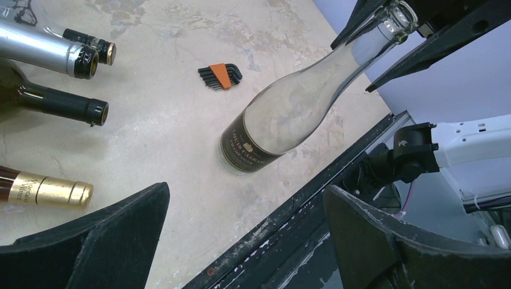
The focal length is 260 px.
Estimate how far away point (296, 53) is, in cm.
61.2
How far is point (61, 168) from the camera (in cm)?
30.5
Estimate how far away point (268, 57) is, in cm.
55.8
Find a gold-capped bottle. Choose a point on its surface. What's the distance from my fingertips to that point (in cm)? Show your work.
Where the fingertips would meet: pixel (245, 188), depth ≈ 14.8 cm
Gold-capped bottle: pixel (27, 188), depth ≈ 24.4 cm
Ahead = object depth − fingertip depth = 24.4 − 14.8 = 9.6 cm
Right of the fingertips ≈ -21.2 cm
Down from the fingertips ≈ 1.6 cm
Total distance = √(ahead² + right² + down²) = √(9.6² + (-21.2)² + 1.6²) = 23.3 cm
